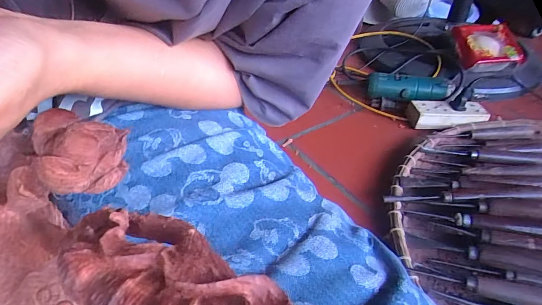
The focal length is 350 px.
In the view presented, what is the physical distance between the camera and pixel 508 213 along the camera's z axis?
16.15 inches

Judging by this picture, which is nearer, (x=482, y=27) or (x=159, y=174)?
(x=159, y=174)

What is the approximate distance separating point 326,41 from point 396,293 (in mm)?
177

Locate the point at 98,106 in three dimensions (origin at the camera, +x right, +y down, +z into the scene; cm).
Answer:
(-14.1, -3.7, 28.5)

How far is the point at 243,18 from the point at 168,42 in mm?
58

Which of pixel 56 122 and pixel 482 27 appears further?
pixel 482 27

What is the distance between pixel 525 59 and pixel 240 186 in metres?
0.62

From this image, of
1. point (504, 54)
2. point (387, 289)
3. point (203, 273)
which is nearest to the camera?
point (203, 273)

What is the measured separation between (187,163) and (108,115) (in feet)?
0.28

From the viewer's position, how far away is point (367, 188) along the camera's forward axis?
496 millimetres

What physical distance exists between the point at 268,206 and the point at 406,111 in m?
0.43

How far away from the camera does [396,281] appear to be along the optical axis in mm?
216

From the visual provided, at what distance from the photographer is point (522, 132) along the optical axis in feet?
1.76

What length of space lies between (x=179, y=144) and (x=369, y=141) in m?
0.39

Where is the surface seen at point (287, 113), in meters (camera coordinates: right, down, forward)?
(0.016, -0.038, 0.333)

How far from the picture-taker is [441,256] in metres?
0.40

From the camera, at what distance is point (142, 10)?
22.8 centimetres

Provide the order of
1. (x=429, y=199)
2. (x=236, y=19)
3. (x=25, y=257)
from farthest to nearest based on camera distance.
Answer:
1. (x=429, y=199)
2. (x=236, y=19)
3. (x=25, y=257)

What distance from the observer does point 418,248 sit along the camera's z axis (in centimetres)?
40.0

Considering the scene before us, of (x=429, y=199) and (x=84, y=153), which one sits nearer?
(x=84, y=153)

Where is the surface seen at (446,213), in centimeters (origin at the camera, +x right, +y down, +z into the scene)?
(21.0, 7.3, 41.9)

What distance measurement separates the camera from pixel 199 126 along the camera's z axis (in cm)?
29.2

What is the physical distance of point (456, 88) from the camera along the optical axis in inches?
23.49
